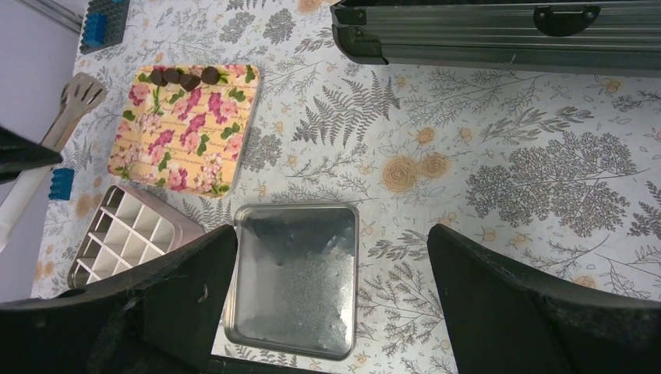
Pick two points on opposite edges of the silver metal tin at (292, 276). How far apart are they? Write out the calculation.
Actual size ≈ 18.7 cm
Edges: (287, 351), (297, 204)
Size in pixels = √((297 − 287)² + (351 − 204)²) = 147 px
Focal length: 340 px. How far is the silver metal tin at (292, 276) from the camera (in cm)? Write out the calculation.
Depth = focal length × actual size / size in pixels = 340 × 18.7 / 147 = 43.3 cm
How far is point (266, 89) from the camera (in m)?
0.517
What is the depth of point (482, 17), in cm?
22.4
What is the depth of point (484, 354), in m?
0.094
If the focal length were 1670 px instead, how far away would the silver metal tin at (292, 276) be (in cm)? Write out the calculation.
Depth = focal length × actual size / size in pixels = 1670 × 18.7 / 147 = 212.4 cm
